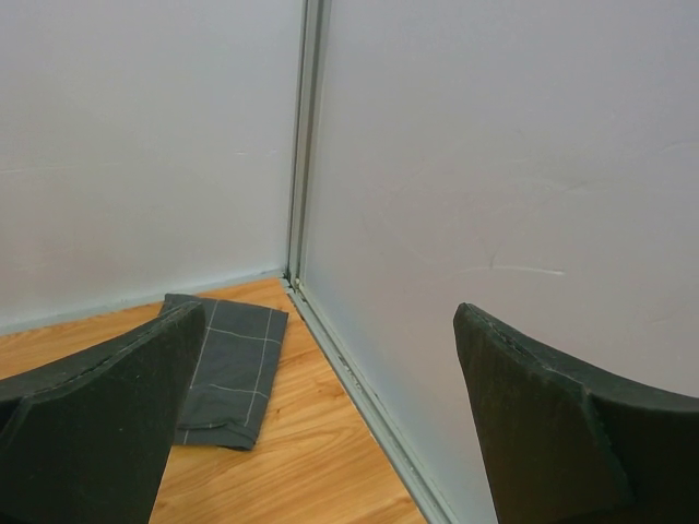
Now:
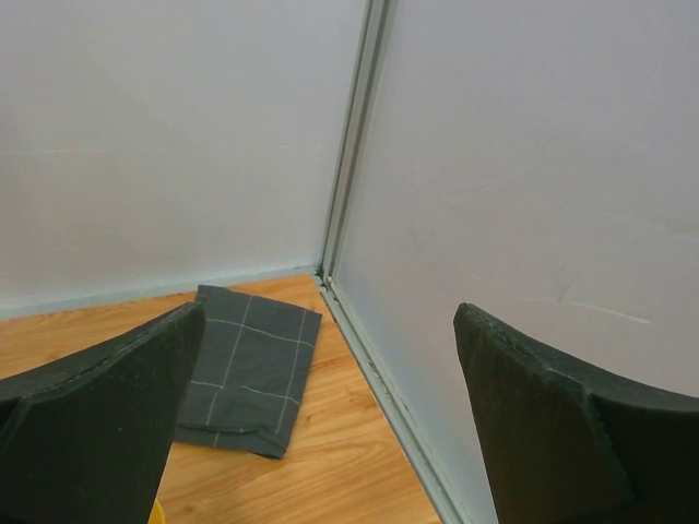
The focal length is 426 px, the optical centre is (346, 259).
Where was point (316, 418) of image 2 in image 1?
[285, 410]
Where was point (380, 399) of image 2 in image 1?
[349, 389]
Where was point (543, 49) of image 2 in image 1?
[452, 39]
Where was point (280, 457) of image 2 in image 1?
[250, 449]
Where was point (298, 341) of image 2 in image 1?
[265, 339]
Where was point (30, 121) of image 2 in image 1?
out of view
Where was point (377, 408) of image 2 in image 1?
[345, 396]
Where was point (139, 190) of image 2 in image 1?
[98, 204]
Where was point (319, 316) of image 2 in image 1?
[286, 314]
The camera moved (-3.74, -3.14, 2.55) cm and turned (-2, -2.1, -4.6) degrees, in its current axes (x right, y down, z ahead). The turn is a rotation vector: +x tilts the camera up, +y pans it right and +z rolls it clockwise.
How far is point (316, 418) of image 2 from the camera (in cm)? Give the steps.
Match in image 1: (285, 410)
Lens distortion: small
Corrected for the turn = (285, 410) rotated by (2, 2.1, 4.6) degrees = (290, 388)
Parallax in y = 388 - 418 = -30 px
Pixels from centre = 388 - 259 = 129 px
Depth = (focal length * move down - pixels from centre * move ahead) / parallax = (426 * (-3.14) - 129 * 2.55) / (-30) = (-1337.64 - 328.95) / (-30) = -1666.59 / (-30) = 55.6 cm
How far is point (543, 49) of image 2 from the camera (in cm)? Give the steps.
Match in image 1: (452, 39)
Lens distortion: small
Corrected for the turn = (452, 39) rotated by (2, 2.1, 4.6) degrees = (489, 28)
Parallax in x = 489 - 543 = -54 px
Pixels from centre = 489 - 346 = 143 px
Depth = (focal length * move right - pixels from centre * move ahead) / parallax = (426 * (-3.74) - 143 * 2.55) / (-54) = (-1593.24 - 364.65) / (-54) = -1957.89 / (-54) = 36.3 cm
